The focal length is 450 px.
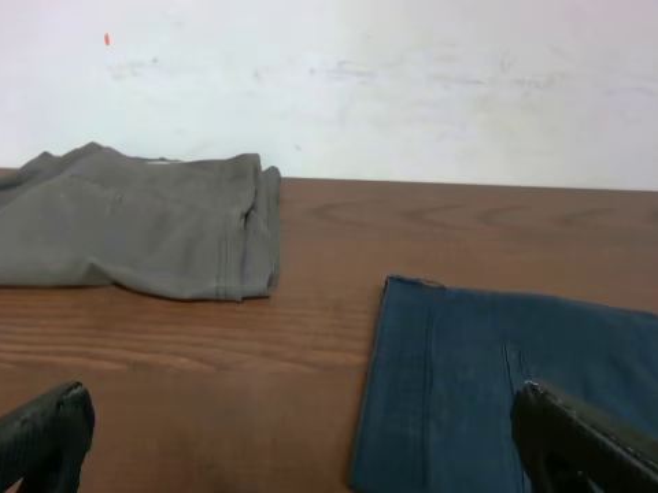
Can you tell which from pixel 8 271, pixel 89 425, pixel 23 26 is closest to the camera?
pixel 89 425

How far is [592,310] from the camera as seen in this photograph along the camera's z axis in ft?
1.278

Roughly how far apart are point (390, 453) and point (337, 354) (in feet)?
0.292

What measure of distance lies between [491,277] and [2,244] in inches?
17.64

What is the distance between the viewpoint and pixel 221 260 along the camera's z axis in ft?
1.269

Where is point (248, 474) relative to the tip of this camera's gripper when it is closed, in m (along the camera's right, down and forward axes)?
(-0.040, 0.097, 0.156)

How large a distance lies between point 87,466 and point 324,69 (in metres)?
0.466

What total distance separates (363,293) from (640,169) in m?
0.499

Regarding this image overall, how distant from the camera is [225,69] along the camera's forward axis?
0.524 metres

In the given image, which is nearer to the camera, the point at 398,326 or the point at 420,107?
the point at 398,326

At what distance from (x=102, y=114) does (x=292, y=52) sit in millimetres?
249

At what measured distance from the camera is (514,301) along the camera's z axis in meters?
0.395

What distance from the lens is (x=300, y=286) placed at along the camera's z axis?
40.3cm

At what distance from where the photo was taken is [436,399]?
0.984ft

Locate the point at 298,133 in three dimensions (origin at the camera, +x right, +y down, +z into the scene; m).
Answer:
(-0.041, -0.146, 0.574)

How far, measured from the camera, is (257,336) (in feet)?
1.132

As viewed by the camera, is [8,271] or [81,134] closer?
[8,271]

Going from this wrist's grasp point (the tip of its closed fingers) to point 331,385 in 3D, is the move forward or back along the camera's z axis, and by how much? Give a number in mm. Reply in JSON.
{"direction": "forward", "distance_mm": 217}

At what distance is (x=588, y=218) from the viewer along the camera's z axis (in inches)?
22.92

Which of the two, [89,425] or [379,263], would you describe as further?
[379,263]

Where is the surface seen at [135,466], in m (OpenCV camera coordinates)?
(-0.111, 0.126, 0.247)

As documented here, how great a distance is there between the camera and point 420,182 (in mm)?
629

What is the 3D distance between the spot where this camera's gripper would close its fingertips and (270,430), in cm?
20.1

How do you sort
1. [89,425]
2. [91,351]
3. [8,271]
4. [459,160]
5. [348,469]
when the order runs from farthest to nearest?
[459,160]
[8,271]
[91,351]
[348,469]
[89,425]

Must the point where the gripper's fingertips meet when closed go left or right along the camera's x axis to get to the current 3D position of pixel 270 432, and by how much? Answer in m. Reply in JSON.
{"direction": "left", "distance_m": 0.031}

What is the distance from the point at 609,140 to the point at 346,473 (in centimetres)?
58.6

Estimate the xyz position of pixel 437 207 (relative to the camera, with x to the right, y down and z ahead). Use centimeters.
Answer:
(13.5, -4.9, 56.6)
